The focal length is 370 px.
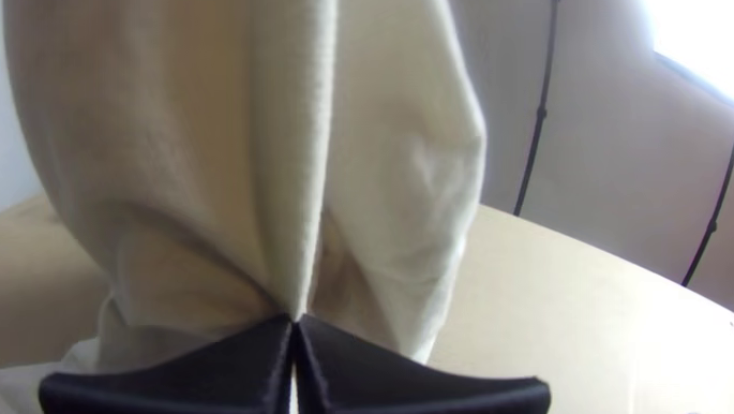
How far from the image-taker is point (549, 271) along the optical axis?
27.8 cm

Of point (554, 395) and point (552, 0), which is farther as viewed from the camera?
point (552, 0)

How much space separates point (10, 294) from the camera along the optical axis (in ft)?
0.57

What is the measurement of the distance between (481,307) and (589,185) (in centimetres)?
91.4

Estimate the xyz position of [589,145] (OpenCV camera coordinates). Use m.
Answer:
(0.634, -0.175, 0.893)

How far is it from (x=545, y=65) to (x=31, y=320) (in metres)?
1.11

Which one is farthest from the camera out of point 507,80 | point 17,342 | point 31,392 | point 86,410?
point 507,80

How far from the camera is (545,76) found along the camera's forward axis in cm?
88.5

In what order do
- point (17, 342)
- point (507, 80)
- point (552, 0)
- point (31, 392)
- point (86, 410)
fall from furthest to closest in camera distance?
1. point (507, 80)
2. point (552, 0)
3. point (17, 342)
4. point (31, 392)
5. point (86, 410)

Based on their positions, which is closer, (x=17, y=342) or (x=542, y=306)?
(x=17, y=342)

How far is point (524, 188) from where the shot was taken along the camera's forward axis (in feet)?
3.39

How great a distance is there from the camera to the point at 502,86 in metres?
0.99

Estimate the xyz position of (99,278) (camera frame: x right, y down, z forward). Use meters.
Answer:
(-0.190, 0.051, 0.211)

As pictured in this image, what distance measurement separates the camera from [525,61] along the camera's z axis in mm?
913

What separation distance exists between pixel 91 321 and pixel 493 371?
9.64 inches

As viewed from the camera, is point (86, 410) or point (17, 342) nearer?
point (86, 410)

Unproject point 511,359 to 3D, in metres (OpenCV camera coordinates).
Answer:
(0.090, 0.087, 0.196)

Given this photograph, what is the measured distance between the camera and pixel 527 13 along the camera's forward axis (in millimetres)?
863

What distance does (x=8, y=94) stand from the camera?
30.4 centimetres

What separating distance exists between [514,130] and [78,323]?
1075 millimetres

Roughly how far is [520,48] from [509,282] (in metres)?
0.89

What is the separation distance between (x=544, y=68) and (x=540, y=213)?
1.366 ft

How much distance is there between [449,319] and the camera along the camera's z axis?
0.22 metres
